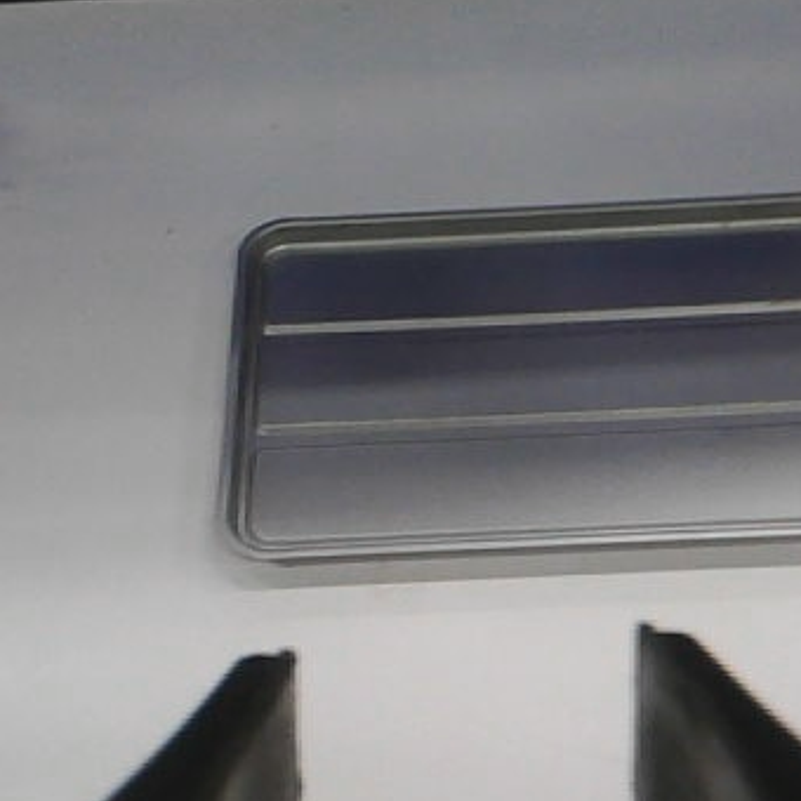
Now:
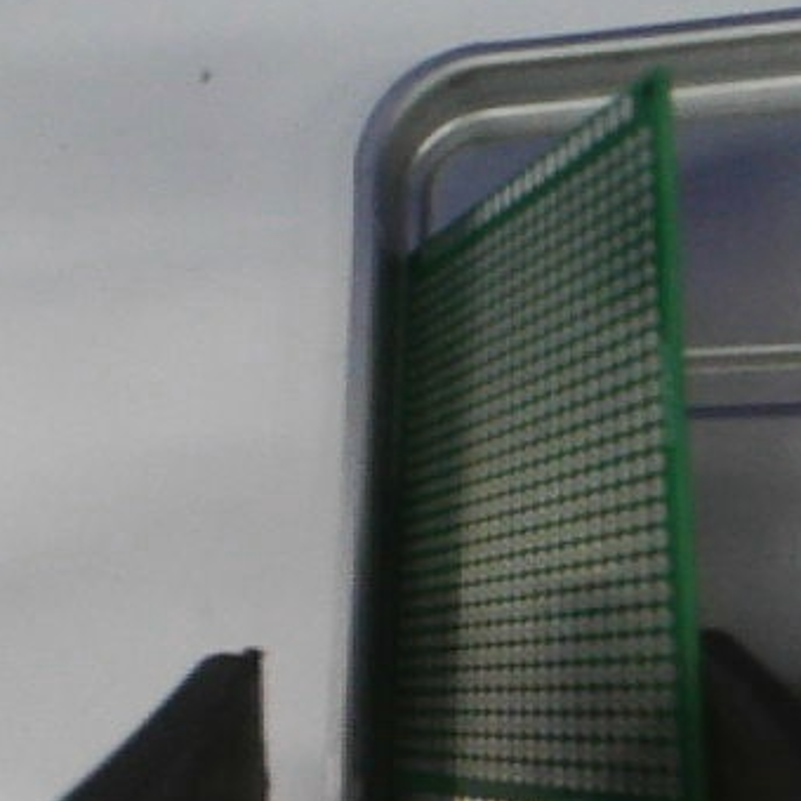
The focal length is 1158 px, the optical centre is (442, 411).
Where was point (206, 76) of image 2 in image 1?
[169, 231]
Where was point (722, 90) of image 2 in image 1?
[383, 242]
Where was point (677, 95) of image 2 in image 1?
[366, 243]
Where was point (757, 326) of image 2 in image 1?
[391, 317]
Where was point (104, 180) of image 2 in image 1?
[122, 267]
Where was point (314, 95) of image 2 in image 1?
[218, 239]
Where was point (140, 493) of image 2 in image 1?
[135, 378]
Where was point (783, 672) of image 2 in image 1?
on the gripper
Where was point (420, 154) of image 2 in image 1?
[263, 258]
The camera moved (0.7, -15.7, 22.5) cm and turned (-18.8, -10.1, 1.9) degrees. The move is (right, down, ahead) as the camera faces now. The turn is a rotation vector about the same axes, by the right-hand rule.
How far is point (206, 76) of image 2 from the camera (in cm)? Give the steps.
In image 1: (169, 231)
Lens distortion: small
Without the rotation = (169, 231) rotated by (18.8, 10.1, -1.9) degrees = (348, -178)
Disparity in y = -178 - 76 = -254 px
Pixels from centre = -178 - 411 = -589 px
Depth = (focal length * move down - pixels from centre * move ahead) / disparity = (1158 * (-15.7) - (-589) * 22.5) / (-254) = (-18180.6 - (-13252.5)) / (-254) = -4928.1 / (-254) = 19.4 cm
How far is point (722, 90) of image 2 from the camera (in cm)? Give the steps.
In image 1: (383, 242)
Lens distortion: small
Without the rotation = (383, 242) rotated by (18.8, 10.1, -1.9) degrees = (582, -186)
Disparity in y = -186 - 90 = -276 px
Pixels from centre = -186 - 411 = -597 px
Depth = (focal length * move down - pixels from centre * move ahead) / disparity = (1158 * (-15.7) - (-597) * 22.5) / (-276) = (-18180.6 - (-13432.5)) / (-276) = -4748.1 / (-276) = 17.2 cm
